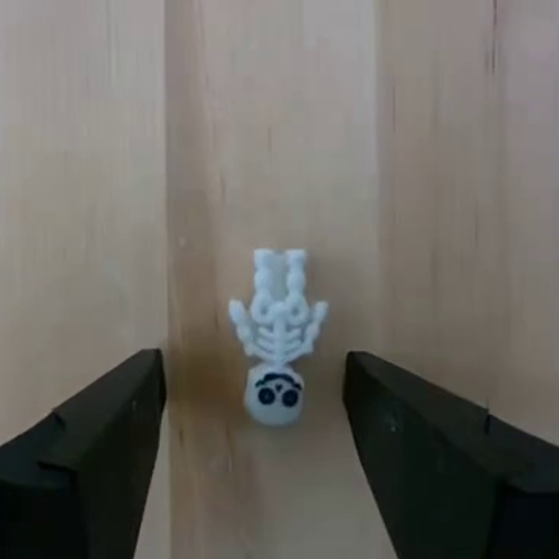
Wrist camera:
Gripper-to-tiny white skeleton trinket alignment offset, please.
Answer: right: 0.1 inches and up: 0.4 inches
